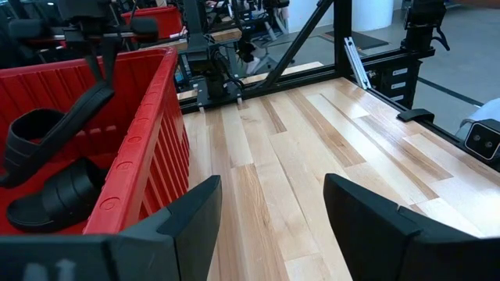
Seen from the wrist camera, the matte black slide sandal at pixel (51, 210) is offset from the fingertips by 31.1 cm left.
The axial distance from the jaws to the matte black slide sandal at pixel (51, 210) is 22.0 cm.
